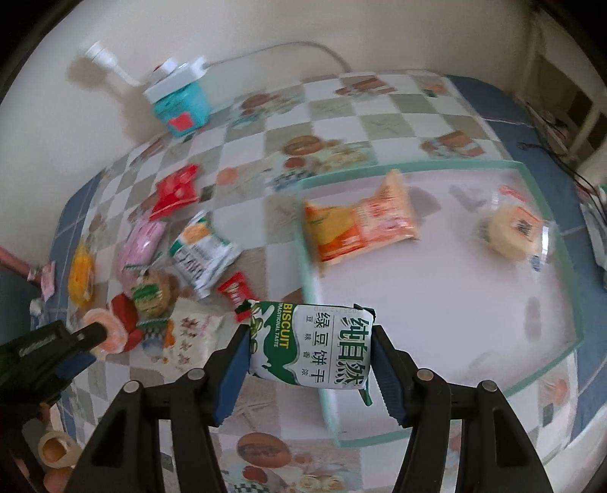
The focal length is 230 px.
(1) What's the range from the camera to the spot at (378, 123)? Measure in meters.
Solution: Estimated at 0.260 meters.
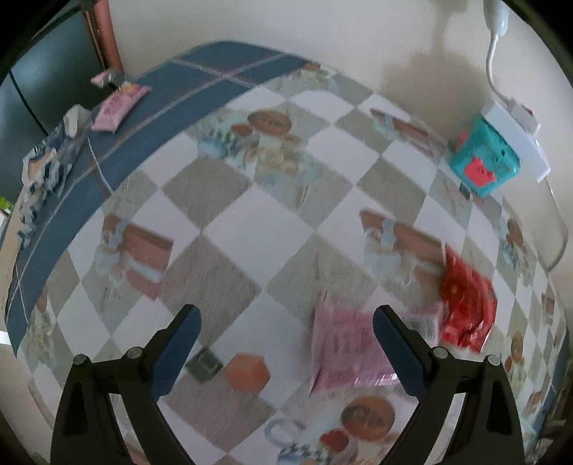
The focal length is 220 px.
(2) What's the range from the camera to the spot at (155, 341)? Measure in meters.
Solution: Estimated at 0.072 meters.
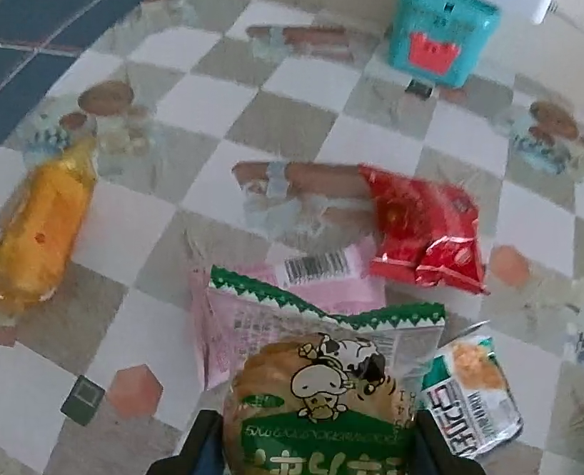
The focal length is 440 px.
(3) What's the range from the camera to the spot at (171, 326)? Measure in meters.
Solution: Estimated at 0.235 meters.
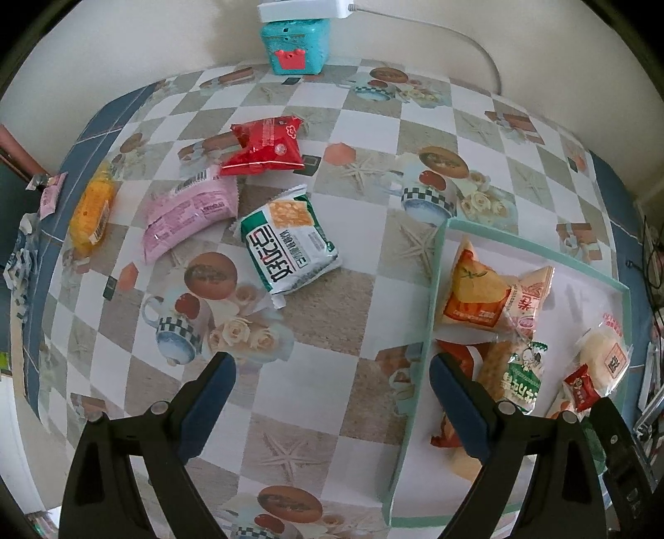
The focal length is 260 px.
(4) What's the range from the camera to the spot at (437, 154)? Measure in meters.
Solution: Estimated at 0.216 meters.
